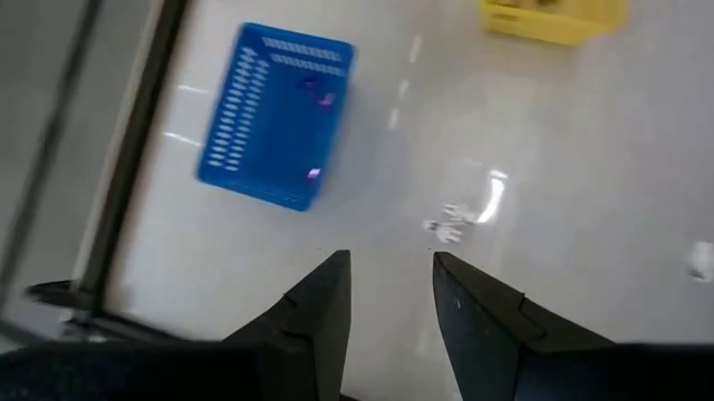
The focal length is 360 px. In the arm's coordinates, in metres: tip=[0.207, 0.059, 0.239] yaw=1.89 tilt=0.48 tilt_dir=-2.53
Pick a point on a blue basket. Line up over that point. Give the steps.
Blue basket: pixel (281, 101)
Where the gripper would land: (409, 250)
Error right in the image ≈ -0.128 m
Error up in the image ≈ 0.153 m
Image right, in the arm's axes = (cos(yaw), sin(yaw)) = (cos(1.89), sin(1.89)) = (-0.314, 0.949)
Image up, in the arm's axes = (-sin(yaw), cos(yaw)) = (-0.949, -0.314)
Move = error right × image right + error up × image up = -0.128 × (-0.314, 0.949) + 0.153 × (-0.949, -0.314) = (-0.105, -0.170) m
Target = tip + move = (0.207, 0.059) + (-0.105, -0.170) = (0.102, -0.111) m
Length of the move = √((-0.105)² + (-0.170)²) = 0.200 m
Already lined up (within 0.02 m)? 0.200 ≥ 0.02, so no
